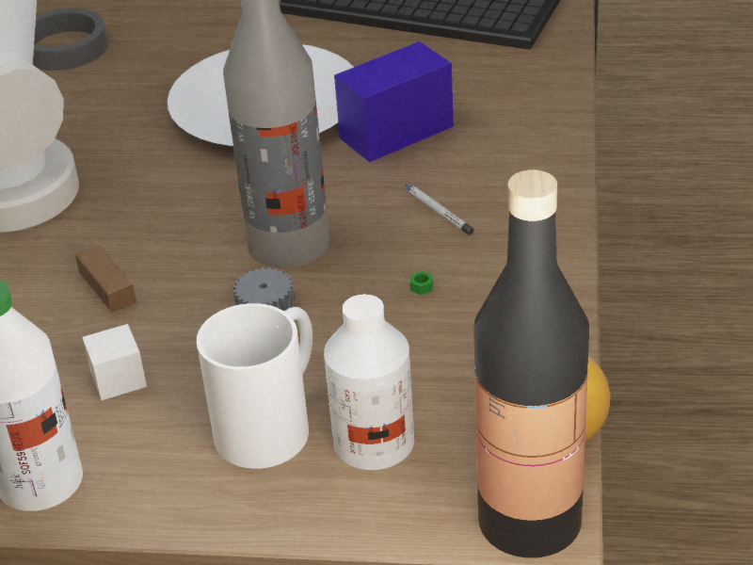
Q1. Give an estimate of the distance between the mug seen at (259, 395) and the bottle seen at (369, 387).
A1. ~0.08 meters

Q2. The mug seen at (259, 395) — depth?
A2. ~1.12 meters

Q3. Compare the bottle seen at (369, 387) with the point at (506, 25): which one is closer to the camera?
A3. The bottle seen at (369, 387)

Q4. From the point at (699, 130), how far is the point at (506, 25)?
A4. ~1.10 meters

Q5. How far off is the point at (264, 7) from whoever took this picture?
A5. ~1.23 meters

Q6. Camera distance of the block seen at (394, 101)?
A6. ~1.46 meters

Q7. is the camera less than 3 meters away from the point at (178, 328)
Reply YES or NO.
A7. YES

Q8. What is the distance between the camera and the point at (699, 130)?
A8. ~2.66 meters

